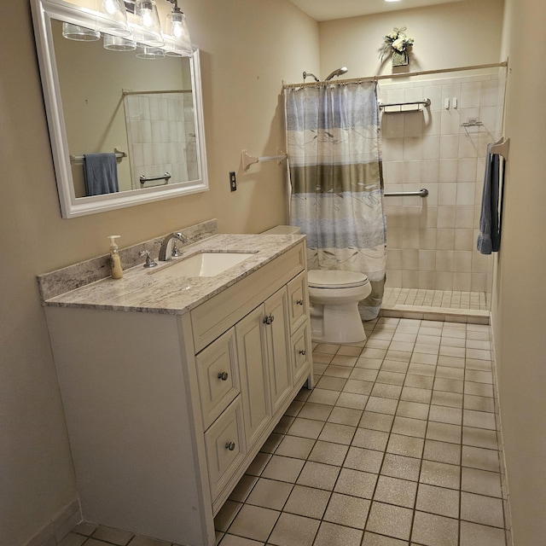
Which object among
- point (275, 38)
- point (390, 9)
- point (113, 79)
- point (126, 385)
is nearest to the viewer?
point (126, 385)

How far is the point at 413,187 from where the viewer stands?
442 cm

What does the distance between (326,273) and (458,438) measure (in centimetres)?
155

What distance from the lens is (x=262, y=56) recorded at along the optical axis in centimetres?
330

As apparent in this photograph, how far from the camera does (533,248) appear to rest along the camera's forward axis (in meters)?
1.39

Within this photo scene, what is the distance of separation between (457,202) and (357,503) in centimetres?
305

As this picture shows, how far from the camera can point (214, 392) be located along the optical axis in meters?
1.76

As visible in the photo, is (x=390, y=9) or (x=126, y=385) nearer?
(x=126, y=385)

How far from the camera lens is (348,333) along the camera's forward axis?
3441mm

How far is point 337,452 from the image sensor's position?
225 cm

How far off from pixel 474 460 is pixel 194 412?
127 centimetres

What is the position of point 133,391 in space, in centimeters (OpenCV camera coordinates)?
(-46, 39, 169)

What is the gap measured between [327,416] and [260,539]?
2.79 feet

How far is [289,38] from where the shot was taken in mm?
3748

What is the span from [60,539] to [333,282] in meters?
2.14

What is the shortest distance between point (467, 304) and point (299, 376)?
80.4 inches

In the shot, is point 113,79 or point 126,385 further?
point 113,79

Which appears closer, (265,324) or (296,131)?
(265,324)

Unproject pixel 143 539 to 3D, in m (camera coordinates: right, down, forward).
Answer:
(-0.46, 0.94, 1.81)

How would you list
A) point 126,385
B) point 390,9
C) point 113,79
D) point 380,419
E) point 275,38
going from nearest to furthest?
point 126,385, point 113,79, point 380,419, point 275,38, point 390,9

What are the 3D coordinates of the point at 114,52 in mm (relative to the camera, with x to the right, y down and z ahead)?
(-624, -870, 2025)

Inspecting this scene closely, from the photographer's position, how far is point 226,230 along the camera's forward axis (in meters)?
2.95

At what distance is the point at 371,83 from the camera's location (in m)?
3.42
